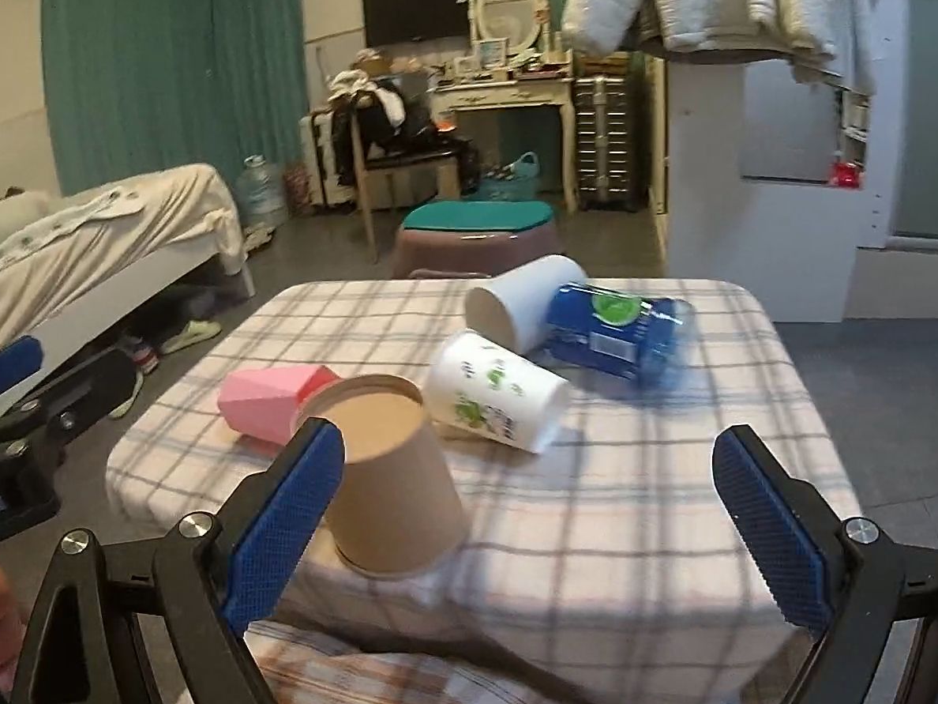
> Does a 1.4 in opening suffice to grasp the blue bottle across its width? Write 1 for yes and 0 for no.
0
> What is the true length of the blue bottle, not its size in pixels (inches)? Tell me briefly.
close to 4.3 in
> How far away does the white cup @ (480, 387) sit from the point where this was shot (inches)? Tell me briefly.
Close to 12.1 in.
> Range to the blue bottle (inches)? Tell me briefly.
Approximately 14.0 in.
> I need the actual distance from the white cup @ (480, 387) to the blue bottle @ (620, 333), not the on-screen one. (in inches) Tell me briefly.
Around 4.5 in.
